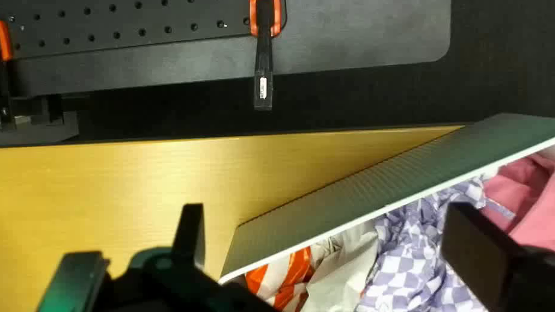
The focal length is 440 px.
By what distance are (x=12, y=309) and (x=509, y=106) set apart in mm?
1322

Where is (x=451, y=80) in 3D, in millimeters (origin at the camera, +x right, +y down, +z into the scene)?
(495, -214, 1310)

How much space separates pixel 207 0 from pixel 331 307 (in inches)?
12.23

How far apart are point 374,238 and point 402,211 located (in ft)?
0.14

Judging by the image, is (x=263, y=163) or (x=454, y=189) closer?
(x=454, y=189)

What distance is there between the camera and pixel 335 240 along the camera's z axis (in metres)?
0.47

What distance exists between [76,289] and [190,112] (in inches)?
48.70

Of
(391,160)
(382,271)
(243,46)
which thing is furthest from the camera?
(391,160)

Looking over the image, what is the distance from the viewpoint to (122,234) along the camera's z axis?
0.56 metres

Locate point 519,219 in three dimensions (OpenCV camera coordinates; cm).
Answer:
(24.8, 6.6, 47.0)

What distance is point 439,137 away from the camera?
53.7cm

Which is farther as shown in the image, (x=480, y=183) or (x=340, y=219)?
(x=480, y=183)

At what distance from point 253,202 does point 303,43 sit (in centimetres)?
20.9

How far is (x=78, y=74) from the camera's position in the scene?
0.44 meters

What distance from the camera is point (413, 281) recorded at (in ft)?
1.36

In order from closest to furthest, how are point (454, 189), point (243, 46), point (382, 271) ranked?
point (382, 271)
point (243, 46)
point (454, 189)

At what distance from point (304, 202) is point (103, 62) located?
10.64 inches

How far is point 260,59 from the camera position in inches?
16.61

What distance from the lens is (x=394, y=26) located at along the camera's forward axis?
451 mm

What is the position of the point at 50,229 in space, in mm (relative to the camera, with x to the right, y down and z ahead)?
(-298, 96, 559)

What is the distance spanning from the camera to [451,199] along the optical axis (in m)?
0.47

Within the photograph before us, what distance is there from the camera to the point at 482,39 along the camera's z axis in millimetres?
1292

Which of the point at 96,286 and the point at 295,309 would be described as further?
the point at 295,309
